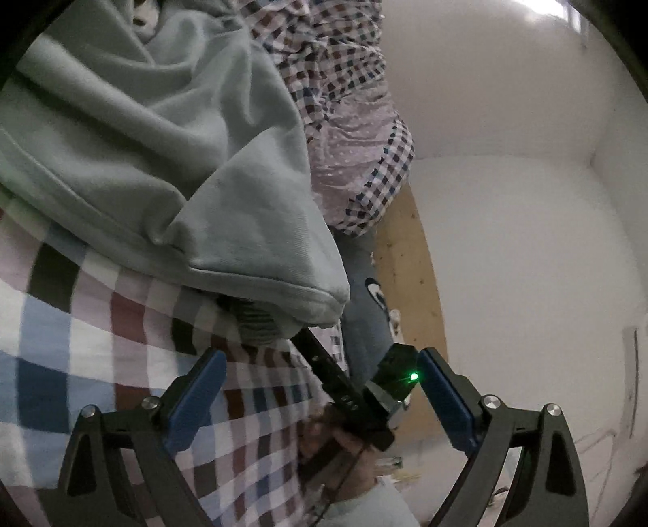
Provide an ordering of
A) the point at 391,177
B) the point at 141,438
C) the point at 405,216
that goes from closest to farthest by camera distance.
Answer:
the point at 141,438 → the point at 391,177 → the point at 405,216

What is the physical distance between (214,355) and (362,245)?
86.6 centimetres

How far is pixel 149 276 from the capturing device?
13.0cm

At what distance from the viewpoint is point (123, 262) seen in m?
0.105

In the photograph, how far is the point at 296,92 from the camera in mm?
427

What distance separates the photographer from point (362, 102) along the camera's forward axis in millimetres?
642

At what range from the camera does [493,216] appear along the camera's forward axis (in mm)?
1106

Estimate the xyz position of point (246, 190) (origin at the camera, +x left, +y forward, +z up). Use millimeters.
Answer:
(46, 147, 57)

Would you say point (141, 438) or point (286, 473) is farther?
point (286, 473)

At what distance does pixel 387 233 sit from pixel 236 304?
3.416 ft

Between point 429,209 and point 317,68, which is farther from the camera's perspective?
point 429,209

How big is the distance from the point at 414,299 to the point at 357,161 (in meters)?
0.641

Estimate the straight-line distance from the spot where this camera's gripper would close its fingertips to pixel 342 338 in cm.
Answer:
61.1

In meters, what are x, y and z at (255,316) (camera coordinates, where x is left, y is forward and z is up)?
(0.060, 0.229, -0.034)

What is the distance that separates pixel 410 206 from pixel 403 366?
1.122 meters

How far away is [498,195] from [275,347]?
59.60 inches

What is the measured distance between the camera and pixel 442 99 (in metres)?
0.934

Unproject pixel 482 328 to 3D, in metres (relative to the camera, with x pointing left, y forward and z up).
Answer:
(-0.759, 0.958, -0.225)

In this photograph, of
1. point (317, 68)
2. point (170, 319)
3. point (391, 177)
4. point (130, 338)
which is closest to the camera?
point (130, 338)

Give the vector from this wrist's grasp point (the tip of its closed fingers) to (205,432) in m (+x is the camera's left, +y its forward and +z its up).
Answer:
(0.076, 0.001, -0.068)

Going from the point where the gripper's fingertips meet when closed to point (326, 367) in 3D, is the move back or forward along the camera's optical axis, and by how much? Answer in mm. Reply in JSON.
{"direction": "forward", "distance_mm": 105}

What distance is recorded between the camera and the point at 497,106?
2.868ft

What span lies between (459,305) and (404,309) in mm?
286

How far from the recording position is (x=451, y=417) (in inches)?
3.00

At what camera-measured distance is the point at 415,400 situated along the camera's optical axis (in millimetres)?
913

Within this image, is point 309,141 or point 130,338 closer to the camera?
point 130,338

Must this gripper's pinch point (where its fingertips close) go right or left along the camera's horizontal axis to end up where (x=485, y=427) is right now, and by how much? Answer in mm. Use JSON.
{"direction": "right", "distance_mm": 57}
